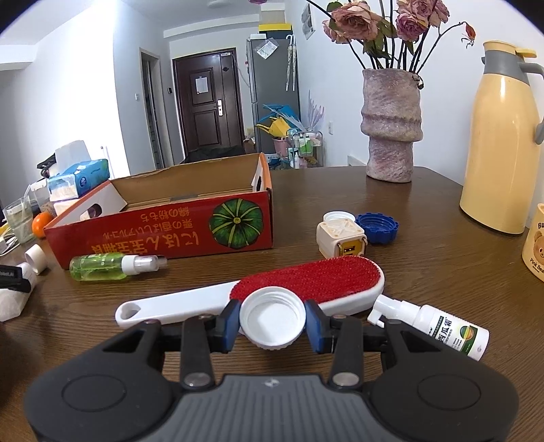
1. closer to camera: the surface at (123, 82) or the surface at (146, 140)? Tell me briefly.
Should be the surface at (123, 82).
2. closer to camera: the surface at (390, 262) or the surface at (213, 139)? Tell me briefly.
Should be the surface at (390, 262).
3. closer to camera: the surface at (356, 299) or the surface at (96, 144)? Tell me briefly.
Should be the surface at (356, 299).
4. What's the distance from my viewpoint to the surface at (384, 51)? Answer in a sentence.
It's about 0.34 m away.
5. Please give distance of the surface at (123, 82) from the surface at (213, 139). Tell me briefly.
~2.36 m
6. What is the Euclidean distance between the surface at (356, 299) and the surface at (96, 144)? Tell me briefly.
Close to 3.06 m.
